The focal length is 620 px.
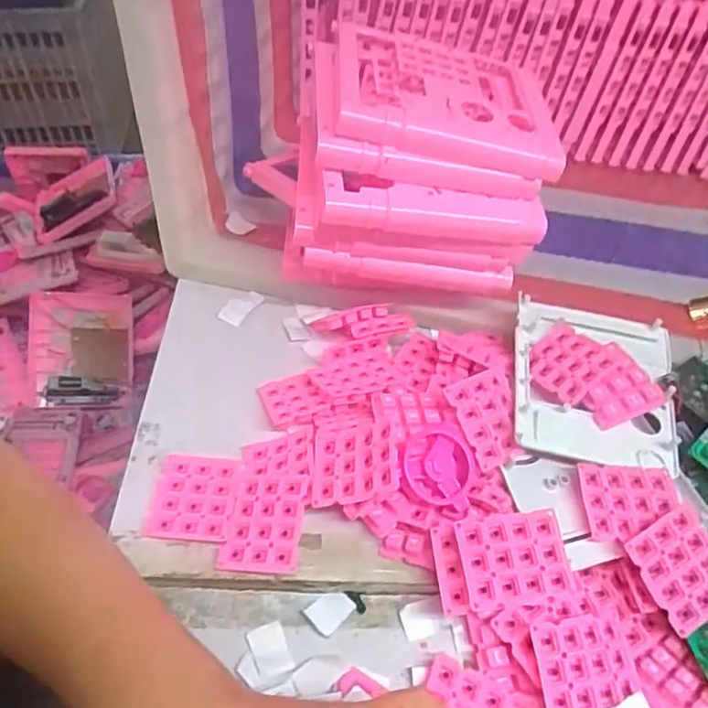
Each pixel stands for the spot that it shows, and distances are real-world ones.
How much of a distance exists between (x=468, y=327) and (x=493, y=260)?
7.6 centimetres

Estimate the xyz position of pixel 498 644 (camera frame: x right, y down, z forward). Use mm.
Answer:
(83, 166, 355)

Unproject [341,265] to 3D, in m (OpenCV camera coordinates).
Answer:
(-0.009, -0.066, 0.463)

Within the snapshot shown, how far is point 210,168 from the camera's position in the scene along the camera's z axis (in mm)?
565

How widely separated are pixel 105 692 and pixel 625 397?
1.147 ft

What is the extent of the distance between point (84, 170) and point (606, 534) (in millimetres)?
965

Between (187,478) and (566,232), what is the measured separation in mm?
414

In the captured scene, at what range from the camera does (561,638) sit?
0.34 meters

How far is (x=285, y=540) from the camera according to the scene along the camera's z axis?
37.3 cm

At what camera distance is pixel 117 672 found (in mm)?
257

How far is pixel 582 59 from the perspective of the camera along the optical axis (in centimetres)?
62.1

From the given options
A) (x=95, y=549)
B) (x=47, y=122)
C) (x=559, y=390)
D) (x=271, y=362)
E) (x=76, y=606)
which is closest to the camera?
(x=76, y=606)

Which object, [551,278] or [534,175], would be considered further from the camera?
[551,278]

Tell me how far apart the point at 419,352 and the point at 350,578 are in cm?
18.5

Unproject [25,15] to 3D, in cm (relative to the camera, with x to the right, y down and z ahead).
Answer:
(-77.0, -79.4, 145.5)

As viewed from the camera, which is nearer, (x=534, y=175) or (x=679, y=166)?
(x=534, y=175)

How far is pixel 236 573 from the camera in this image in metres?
0.37

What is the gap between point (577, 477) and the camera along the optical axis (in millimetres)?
396

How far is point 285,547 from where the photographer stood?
1.217 ft

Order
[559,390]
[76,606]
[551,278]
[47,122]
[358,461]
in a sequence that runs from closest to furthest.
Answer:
[76,606], [358,461], [559,390], [551,278], [47,122]

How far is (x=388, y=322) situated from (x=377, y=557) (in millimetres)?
181

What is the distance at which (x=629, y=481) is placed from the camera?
39.3cm

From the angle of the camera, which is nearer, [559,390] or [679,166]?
[559,390]
